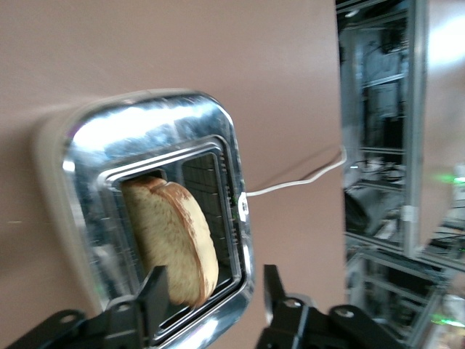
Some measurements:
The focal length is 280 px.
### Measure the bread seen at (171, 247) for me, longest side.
It comes to about 10.4 cm.

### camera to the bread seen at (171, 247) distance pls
That's 20.5 cm.

